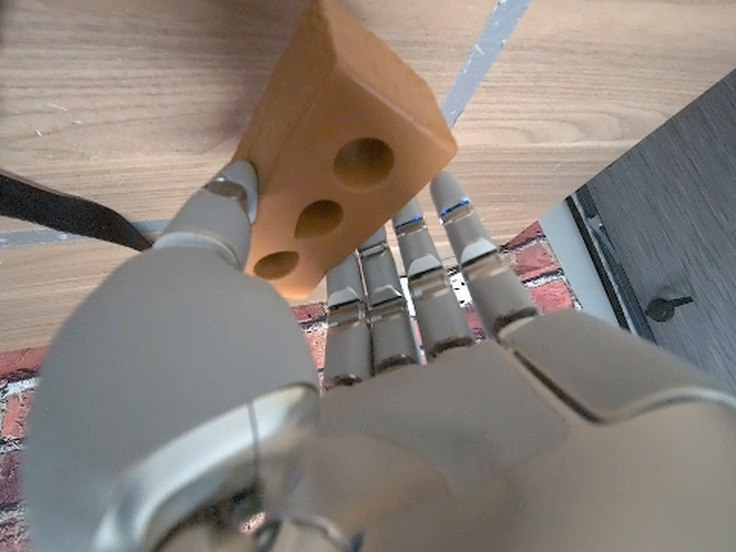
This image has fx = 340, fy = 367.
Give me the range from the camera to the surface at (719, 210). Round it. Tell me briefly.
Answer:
Looks like 1.2 m.
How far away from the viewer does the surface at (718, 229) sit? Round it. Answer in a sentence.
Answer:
I'd estimate 1.2 m.
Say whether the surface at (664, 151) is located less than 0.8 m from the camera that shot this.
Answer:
no
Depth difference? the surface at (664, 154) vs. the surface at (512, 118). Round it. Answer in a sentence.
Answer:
That's about 1.1 m.
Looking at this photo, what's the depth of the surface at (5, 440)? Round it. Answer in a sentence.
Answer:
That's 0.4 m.
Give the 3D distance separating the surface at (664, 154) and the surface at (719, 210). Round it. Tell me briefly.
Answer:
Straight line: 0.3 m.
